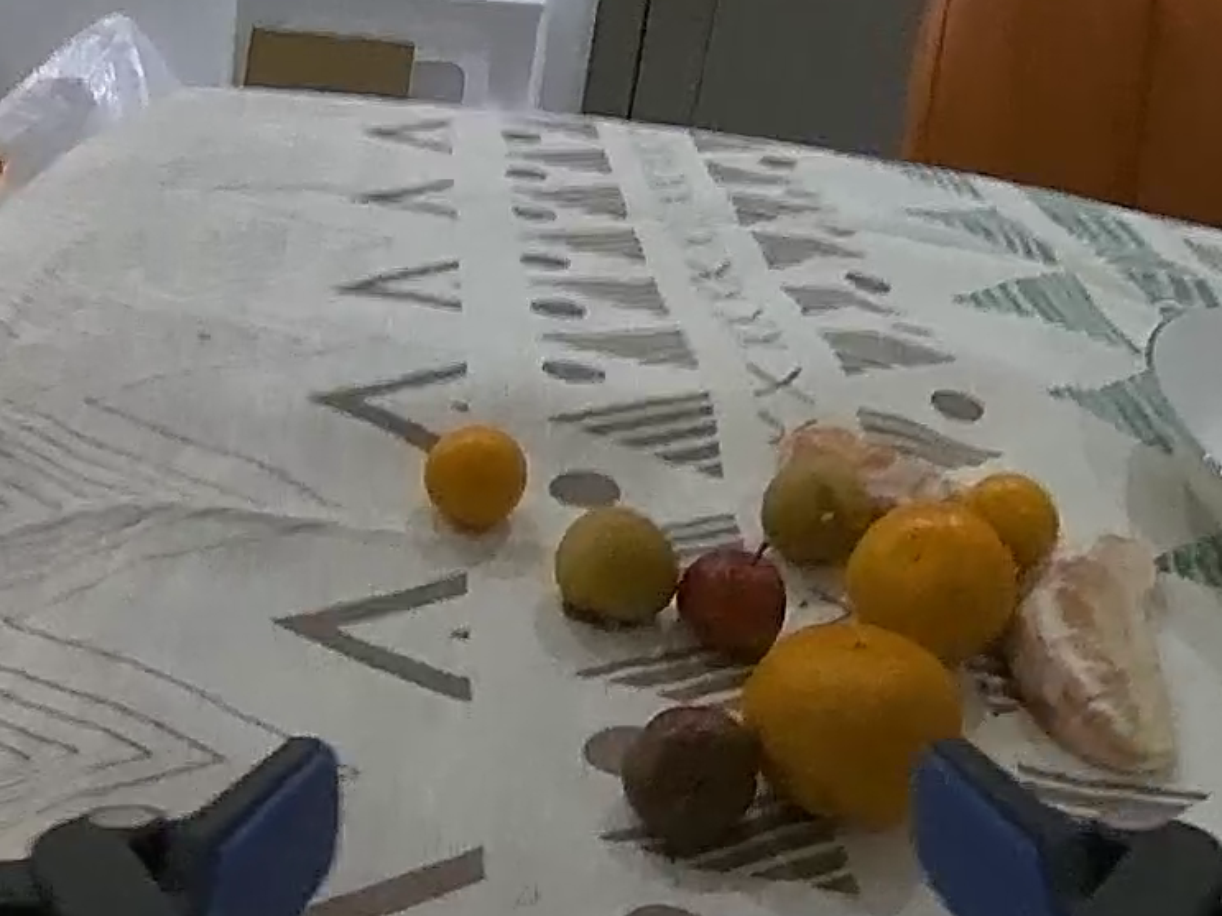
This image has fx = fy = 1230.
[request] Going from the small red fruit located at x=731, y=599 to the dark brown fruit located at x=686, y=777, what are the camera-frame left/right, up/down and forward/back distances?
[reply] 1.2 cm left, 2.8 cm down, 5.2 cm back
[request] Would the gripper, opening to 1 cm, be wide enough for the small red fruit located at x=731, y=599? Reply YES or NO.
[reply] NO
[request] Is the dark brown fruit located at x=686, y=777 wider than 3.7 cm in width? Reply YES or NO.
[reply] NO
